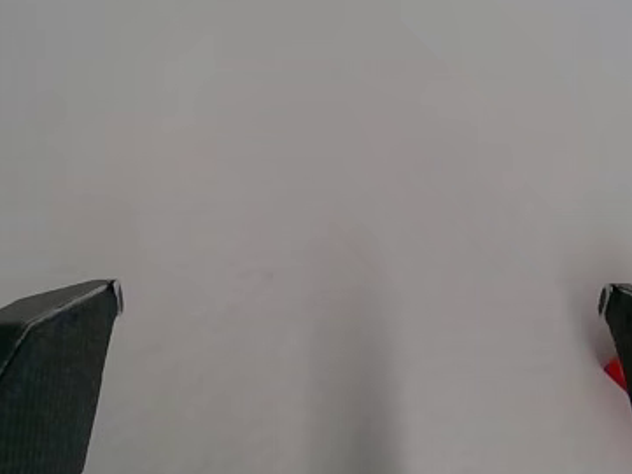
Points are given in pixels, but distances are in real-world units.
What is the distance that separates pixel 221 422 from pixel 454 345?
61mm

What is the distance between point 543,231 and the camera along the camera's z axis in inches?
7.91

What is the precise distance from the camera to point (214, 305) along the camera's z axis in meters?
0.160

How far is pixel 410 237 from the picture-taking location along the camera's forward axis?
188 mm

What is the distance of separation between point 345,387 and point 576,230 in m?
0.094

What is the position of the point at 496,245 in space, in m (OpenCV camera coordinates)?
(0.051, 0.002, 0.194)

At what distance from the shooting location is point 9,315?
76 mm

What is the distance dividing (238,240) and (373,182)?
0.152ft

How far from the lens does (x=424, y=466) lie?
0.147 meters

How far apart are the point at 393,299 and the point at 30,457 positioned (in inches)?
4.50

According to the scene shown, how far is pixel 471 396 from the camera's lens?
0.527 feet

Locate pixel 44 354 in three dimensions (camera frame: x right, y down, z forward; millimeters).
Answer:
(-30, 13, 75)

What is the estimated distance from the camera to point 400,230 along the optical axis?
189mm

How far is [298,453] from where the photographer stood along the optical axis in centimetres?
14.2

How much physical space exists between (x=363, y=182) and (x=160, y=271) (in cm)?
6.6

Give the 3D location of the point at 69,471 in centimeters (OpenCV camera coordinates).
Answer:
(-2.9, 2.7, 7.9)

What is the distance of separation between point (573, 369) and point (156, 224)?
0.110 meters

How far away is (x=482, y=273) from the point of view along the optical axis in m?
0.186
